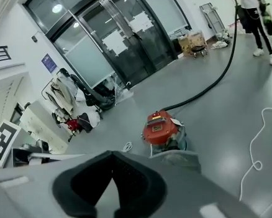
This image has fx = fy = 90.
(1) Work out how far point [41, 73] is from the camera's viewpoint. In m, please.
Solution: 1.601 m
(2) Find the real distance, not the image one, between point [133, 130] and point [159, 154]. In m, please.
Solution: 0.875 m
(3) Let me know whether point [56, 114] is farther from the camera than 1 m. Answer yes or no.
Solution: yes
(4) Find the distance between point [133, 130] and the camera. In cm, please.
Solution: 137.6 cm
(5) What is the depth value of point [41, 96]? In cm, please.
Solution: 185.7 cm
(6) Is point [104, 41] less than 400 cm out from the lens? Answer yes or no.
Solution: yes
